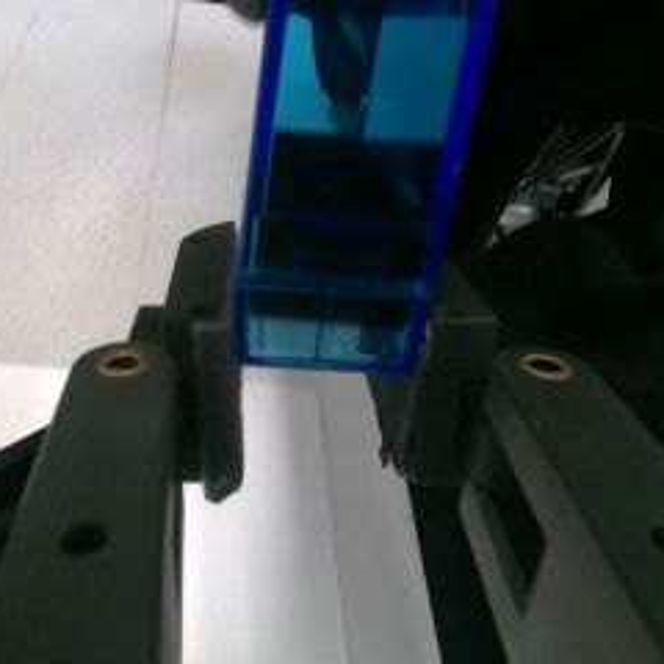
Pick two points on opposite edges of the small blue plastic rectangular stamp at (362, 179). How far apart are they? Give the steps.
Physical size ≈ 2.9 cm
Endpoints: (252, 167), (456, 191)
Size in the image = √((456 - 252)² + (191 - 167)²) = 205 px
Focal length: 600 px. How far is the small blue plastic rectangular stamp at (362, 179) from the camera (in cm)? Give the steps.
Distance from the camera = focal length × physical size / size in the image = 600 × 2.9 / 205 = 8.5 cm
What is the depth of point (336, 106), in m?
0.08
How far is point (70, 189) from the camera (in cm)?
29.9
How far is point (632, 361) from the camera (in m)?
0.29
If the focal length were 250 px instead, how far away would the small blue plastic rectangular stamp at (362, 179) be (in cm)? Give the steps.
Distance from the camera = focal length × physical size / size in the image = 250 × 2.9 / 205 = 3.5 cm
